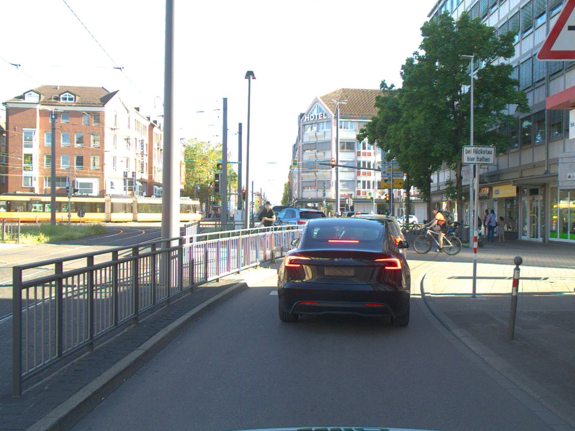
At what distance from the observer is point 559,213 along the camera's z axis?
2865 cm

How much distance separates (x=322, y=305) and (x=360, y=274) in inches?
24.2

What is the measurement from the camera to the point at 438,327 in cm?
791

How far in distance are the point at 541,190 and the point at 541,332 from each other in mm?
26146

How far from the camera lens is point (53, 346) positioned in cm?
523

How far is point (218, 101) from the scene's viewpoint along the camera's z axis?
1000 inches

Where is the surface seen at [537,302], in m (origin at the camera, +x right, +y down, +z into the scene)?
(4.21, 1.39, 9.60)

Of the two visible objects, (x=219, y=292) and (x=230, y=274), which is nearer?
(x=219, y=292)

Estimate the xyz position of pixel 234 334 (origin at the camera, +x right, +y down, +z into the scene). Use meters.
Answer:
(-0.65, 1.40, 7.18)

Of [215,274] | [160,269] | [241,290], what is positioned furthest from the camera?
[215,274]

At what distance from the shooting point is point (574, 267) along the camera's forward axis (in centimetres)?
1694

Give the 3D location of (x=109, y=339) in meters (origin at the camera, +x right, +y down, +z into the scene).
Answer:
(-1.92, 1.28, 6.37)

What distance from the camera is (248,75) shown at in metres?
14.1

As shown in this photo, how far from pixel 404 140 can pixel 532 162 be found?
7.90 metres

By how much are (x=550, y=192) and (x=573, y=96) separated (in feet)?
72.1

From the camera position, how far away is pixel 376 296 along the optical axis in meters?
7.31

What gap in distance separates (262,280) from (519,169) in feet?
84.9

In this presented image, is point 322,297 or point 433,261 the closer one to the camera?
point 322,297

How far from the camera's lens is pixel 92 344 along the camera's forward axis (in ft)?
19.2

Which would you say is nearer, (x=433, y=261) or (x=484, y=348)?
(x=484, y=348)

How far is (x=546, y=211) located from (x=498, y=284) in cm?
1987

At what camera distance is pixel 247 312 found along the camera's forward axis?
887 centimetres

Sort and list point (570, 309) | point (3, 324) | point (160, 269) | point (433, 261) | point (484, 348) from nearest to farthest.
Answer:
point (484, 348), point (3, 324), point (160, 269), point (570, 309), point (433, 261)
